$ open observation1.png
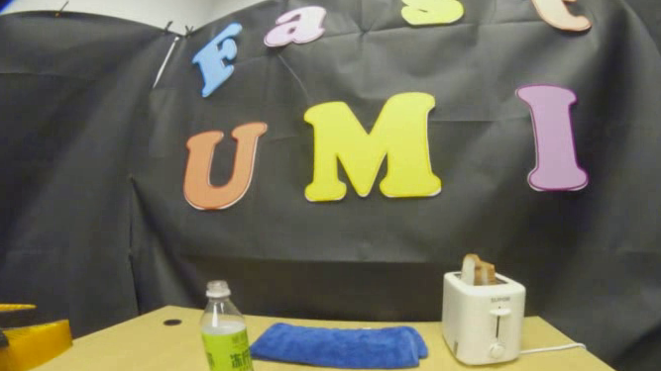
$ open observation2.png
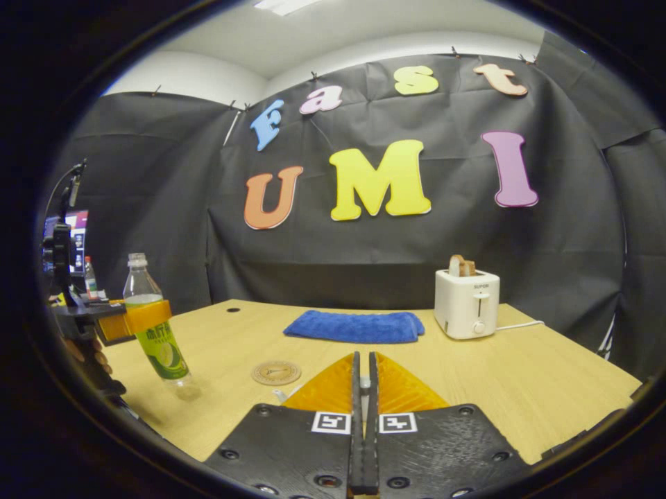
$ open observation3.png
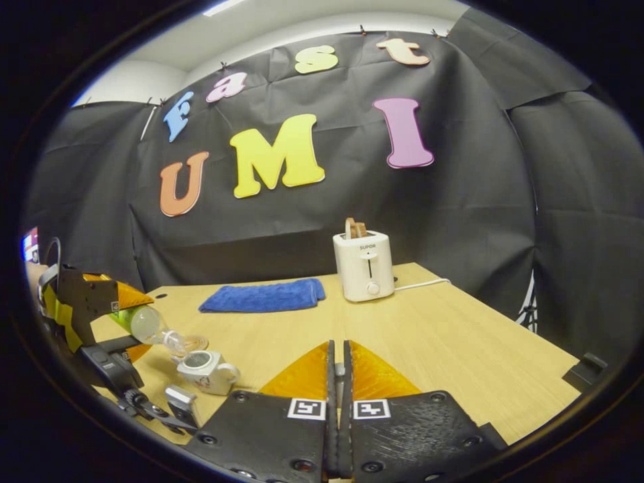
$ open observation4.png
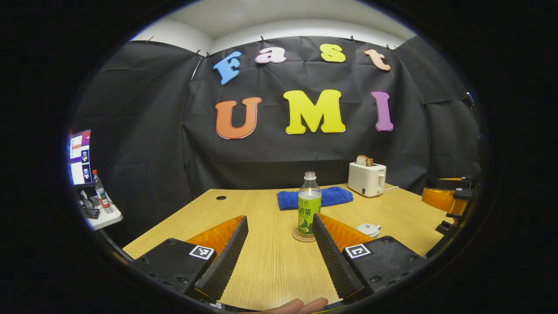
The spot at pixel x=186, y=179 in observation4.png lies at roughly 669 millimetres from the camera.
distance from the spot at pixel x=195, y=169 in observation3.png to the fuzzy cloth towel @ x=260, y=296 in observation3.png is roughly 735 millimetres
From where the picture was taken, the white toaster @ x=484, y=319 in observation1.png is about 464 millimetres away.
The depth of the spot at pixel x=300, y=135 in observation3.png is 736 millimetres.
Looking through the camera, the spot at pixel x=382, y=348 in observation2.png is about 453 millimetres away.
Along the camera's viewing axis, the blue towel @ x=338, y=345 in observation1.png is 600 millimetres out.
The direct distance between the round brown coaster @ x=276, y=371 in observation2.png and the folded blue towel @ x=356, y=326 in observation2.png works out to 284 millimetres.
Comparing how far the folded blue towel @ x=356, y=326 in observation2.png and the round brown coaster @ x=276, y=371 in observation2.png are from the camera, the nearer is the round brown coaster.
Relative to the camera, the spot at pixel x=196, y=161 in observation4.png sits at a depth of 702 millimetres.
